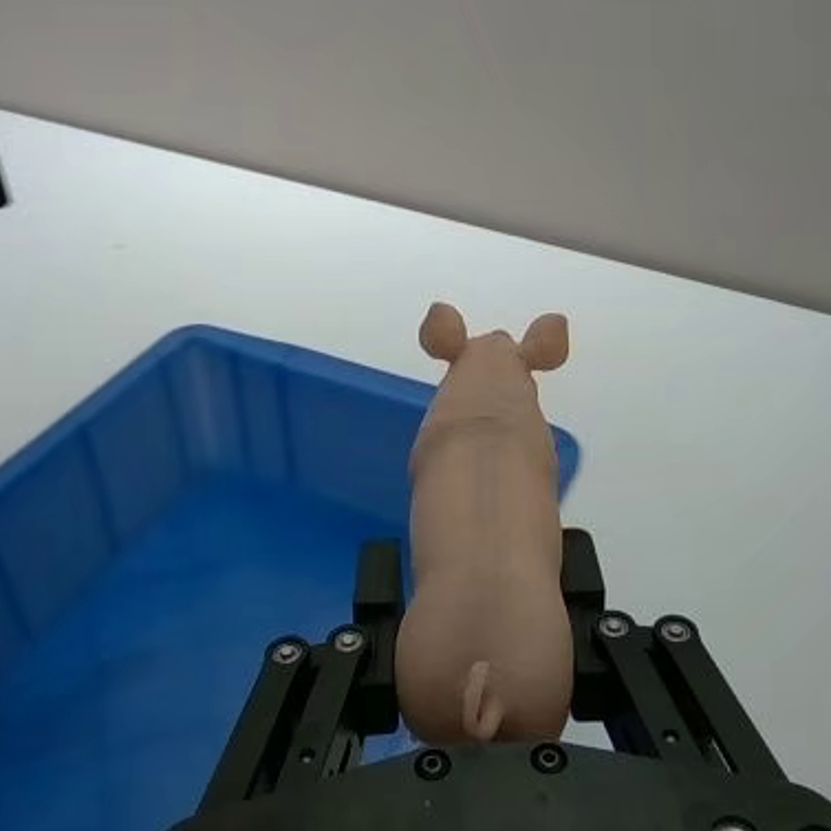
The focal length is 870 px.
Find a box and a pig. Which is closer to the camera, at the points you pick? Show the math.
Box: pixel (298, 382), depth ≈ 34.7 cm
Pig: pixel (479, 516), depth ≈ 14.9 cm
Compare the depths: 14.9 < 34.7
Closer to the camera: pig
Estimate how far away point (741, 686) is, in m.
0.311
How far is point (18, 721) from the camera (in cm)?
28.9
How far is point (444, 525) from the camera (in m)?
0.150
